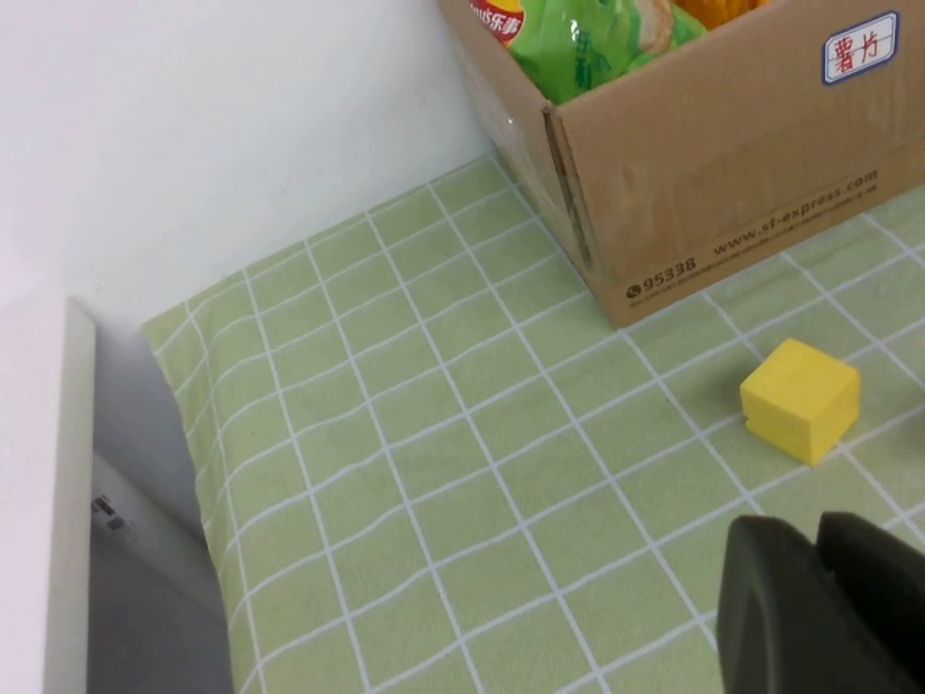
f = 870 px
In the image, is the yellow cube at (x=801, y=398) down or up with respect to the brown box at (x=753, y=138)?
Down
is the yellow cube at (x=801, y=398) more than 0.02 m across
Yes
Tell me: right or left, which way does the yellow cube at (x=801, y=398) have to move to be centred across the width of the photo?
Left
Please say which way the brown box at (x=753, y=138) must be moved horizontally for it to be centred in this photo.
Left
